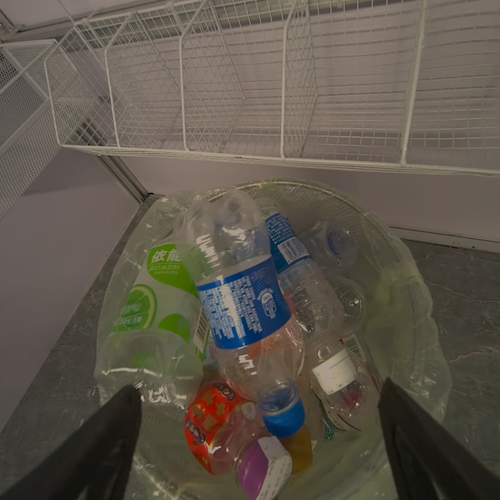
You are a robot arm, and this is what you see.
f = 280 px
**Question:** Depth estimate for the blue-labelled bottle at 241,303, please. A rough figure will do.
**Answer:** Roughly 18 centimeters

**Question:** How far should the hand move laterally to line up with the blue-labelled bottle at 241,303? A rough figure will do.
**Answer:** Left 1 centimeter

